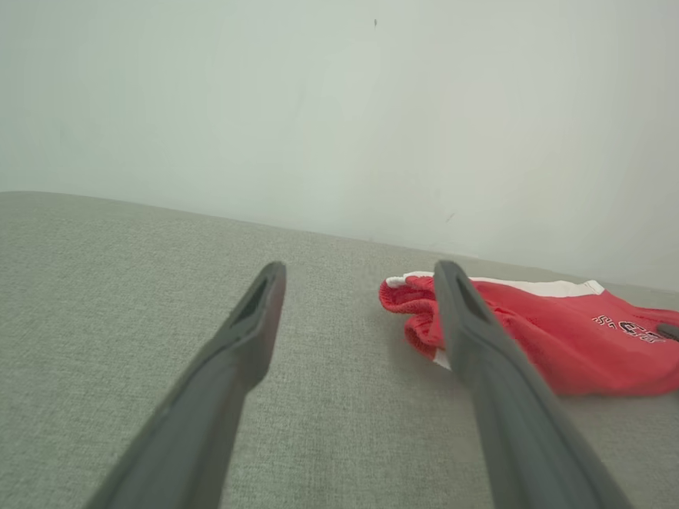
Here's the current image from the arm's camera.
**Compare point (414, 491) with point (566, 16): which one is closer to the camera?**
point (414, 491)

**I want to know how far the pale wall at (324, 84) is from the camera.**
roughly 52.4 cm

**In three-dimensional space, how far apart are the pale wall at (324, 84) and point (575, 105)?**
roughly 37.6 cm

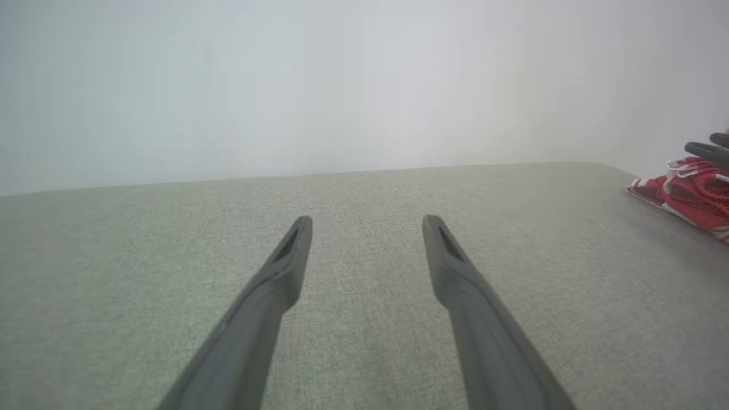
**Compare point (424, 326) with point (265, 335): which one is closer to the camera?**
point (265, 335)

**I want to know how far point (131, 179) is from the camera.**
roughly 45.6 cm

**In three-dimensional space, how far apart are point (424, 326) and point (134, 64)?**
roughly 51.3 cm

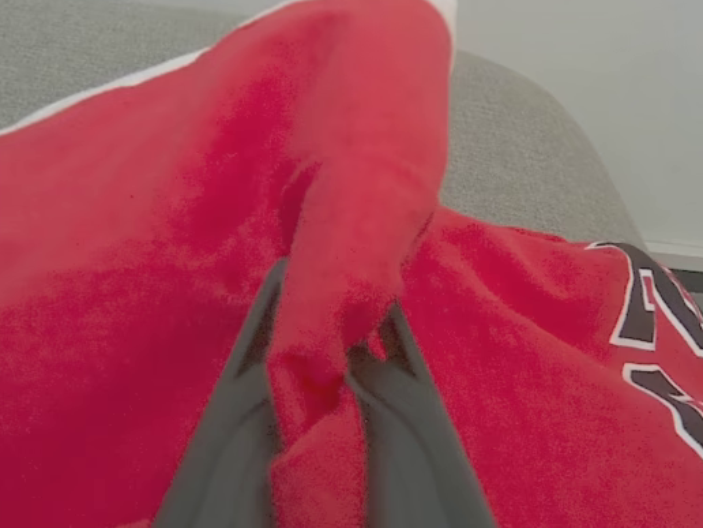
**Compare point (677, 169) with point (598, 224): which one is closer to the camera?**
point (598, 224)

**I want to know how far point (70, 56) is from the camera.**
roughly 31.0 cm

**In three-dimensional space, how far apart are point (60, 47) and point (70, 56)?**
roughly 1.0 cm

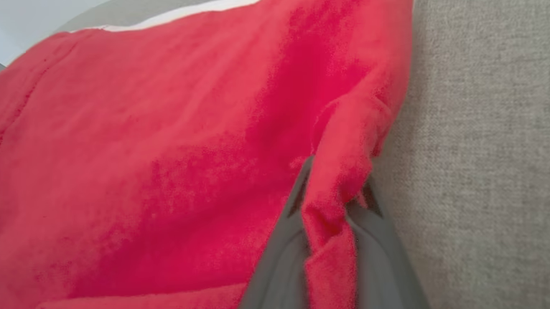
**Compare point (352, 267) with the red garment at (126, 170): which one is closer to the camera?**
point (352, 267)

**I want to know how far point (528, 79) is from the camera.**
roughly 10.1 cm

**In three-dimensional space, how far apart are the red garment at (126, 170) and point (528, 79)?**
roughly 13.2 cm

